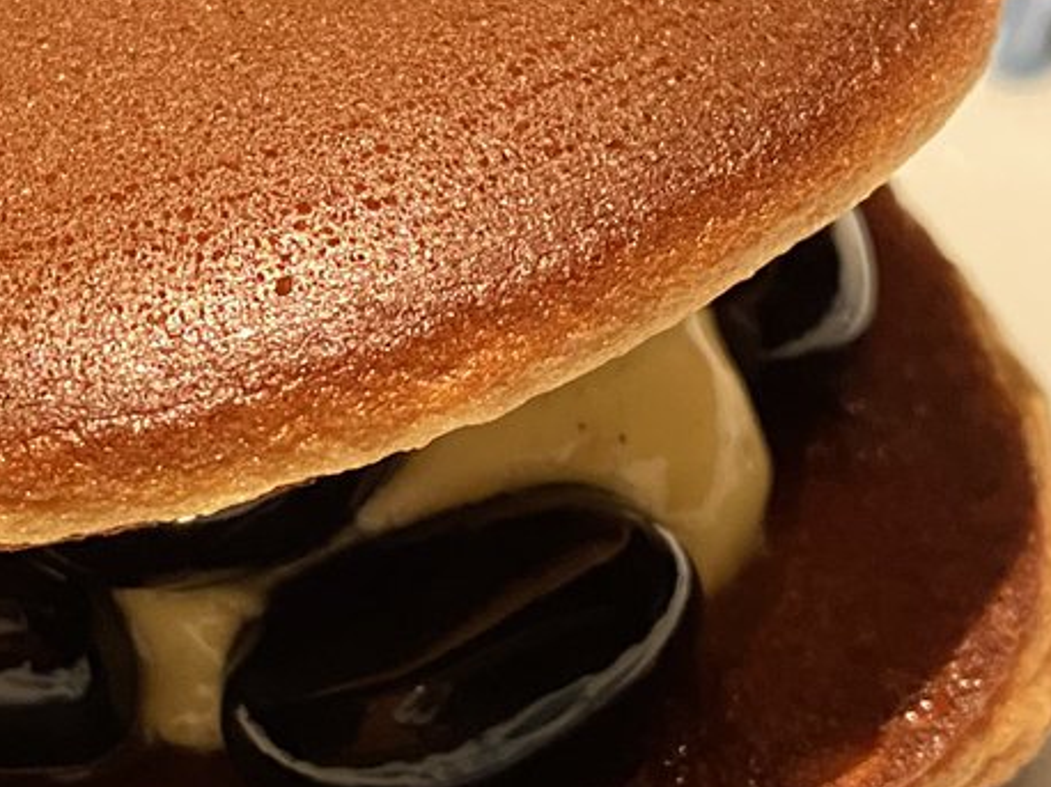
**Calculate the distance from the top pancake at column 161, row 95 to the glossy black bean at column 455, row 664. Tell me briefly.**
Around 0.024 m.

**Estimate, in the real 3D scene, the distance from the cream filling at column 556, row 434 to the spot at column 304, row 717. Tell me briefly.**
approx 0.015 m

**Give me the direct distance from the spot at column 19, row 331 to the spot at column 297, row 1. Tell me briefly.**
~0.017 m

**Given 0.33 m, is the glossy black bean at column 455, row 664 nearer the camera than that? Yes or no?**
yes

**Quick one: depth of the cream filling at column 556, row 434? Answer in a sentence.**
It's about 0.153 m away.

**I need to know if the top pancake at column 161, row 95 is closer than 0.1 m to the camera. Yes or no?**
no

